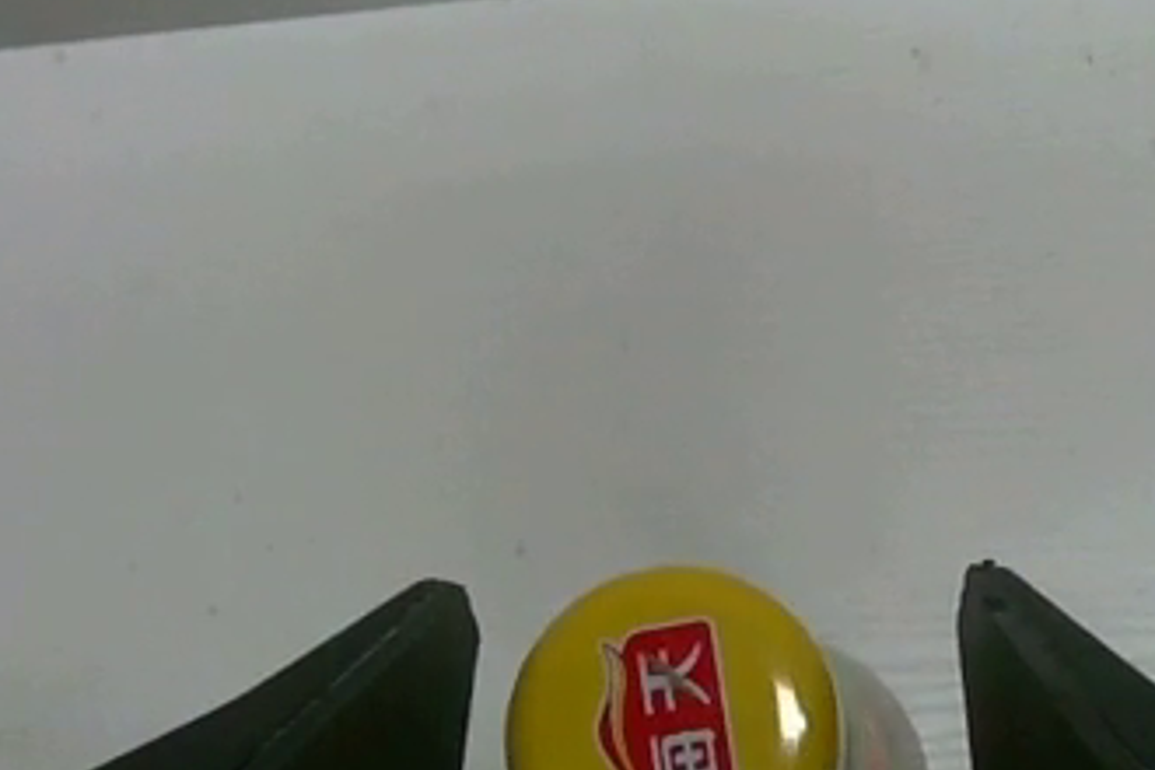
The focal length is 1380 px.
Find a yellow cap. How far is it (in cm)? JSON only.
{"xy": [670, 736], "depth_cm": 13.1}
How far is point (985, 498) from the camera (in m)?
0.331
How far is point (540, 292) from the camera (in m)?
0.359
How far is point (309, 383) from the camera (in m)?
0.357
